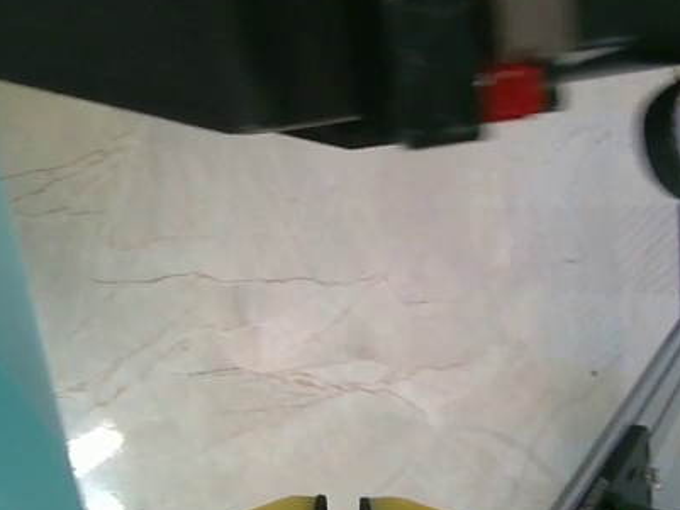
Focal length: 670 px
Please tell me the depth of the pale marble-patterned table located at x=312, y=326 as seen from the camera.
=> 19.3 cm or so.
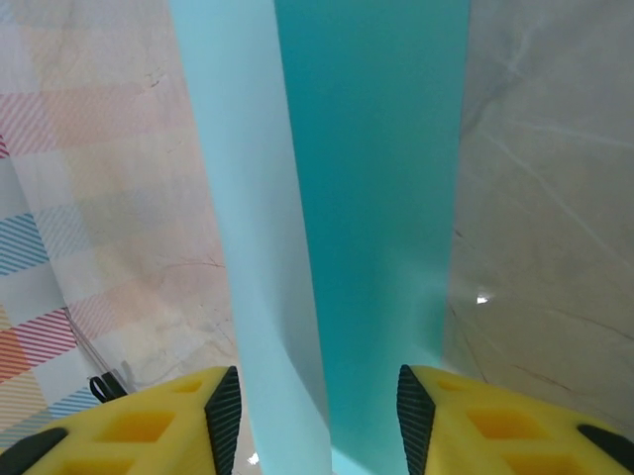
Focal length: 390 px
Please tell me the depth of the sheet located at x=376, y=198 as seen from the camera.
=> 9.7 cm or so.
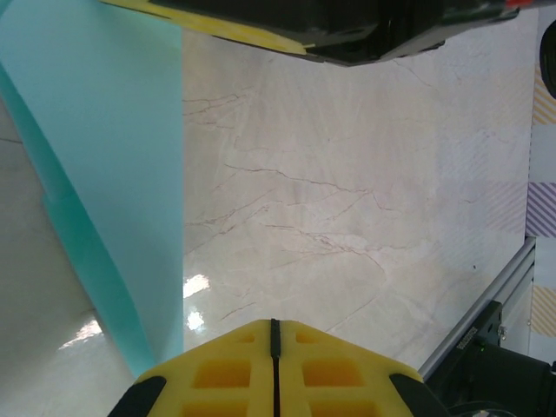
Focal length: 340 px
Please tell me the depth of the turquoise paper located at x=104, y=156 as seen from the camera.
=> 10.2 cm or so.
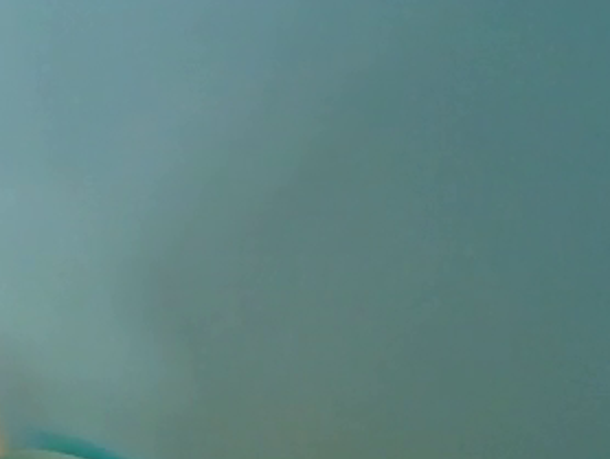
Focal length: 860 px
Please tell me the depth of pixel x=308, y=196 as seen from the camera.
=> 7.2 cm or so.
